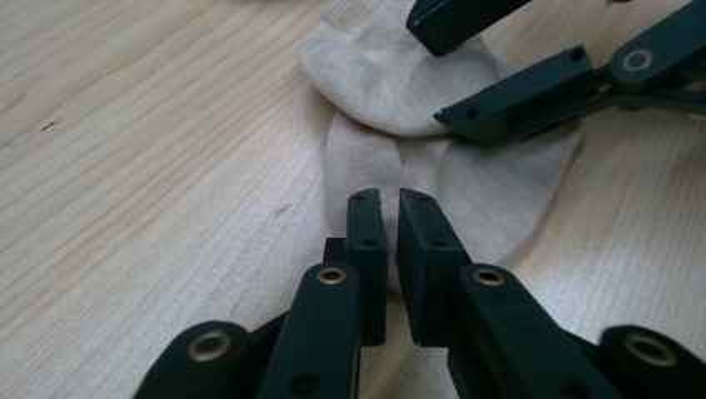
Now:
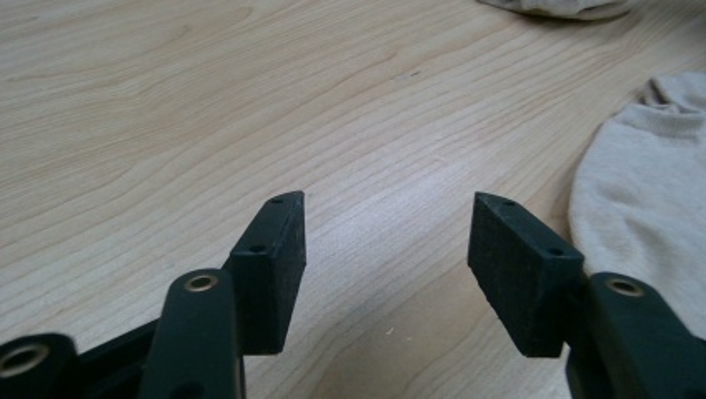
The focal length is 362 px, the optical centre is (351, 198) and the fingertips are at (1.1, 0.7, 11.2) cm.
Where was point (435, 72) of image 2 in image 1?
[83, 114]
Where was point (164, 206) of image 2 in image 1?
out of view
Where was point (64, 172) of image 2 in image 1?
out of view
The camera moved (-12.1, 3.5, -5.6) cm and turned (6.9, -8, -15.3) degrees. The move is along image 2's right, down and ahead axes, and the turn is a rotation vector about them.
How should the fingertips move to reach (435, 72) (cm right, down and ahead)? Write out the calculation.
Same point in image 1: (83, 114)
Lens distortion: small
Corrected for the turn = (83, 114) rotated by (-6.9, 8, 15.3) degrees = (182, 110)
Parallax in x = 182 - 435 = -253 px
Pixels from centre = 182 - 351 = -169 px
Depth = (focal length · move right - pixels from centre · move ahead) / parallax = (362 · (-12.1) - (-169) · (-5.6)) / (-253) = (-4380.2 - 946.4) / (-253) = -5326.6 / (-253) = 21.1 cm
Right of the camera = (x - centre x) · depth / focal length = (435 - 351) · 21.1 / 362 = 4.9 cm
Down from the camera = (y - centre y) · depth / focal length = (72 - 198) · 21.1 / 362 = -7.3 cm
From the fingertips = (right, down, depth) - fingertips = (4.9, -7.3, 21.1) - (1.1, 0.7, 11.2) = (3.8, -8.0, 9.9) cm
Would closing now pinch that exact spot? no
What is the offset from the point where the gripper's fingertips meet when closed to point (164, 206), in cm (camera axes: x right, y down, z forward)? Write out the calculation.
Same point in image 1: out of view, so can't triangulate
Estimated depth ≈ 15.2 cm
Right of the camera = (x - centre x) · depth / focal length = (164 - 351) · 15.2 / 362 = -7.9 cm
Down from the camera = (y - centre y) · depth / focal length = (206 - 198) · 15.2 / 362 = 0.3 cm
From the fingertips = (right, down, depth) - fingertips = (-7.9, 0.3, 15.2) - (1.1, 0.7, 11.2) = (-9.0, -0.4, 4.0) cm
Would closing now pinch that exact spot? no
